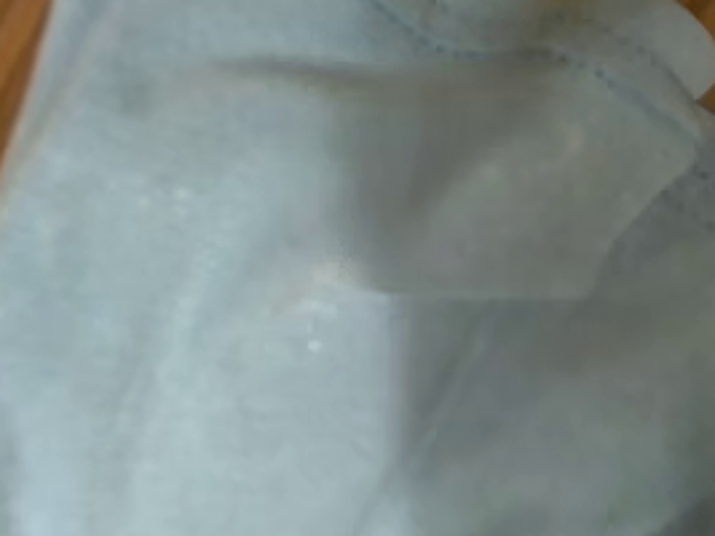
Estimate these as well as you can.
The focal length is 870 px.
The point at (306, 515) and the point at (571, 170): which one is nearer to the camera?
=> the point at (571, 170)
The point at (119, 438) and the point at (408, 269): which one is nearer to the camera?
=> the point at (408, 269)
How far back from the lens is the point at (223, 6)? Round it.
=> 15 centimetres
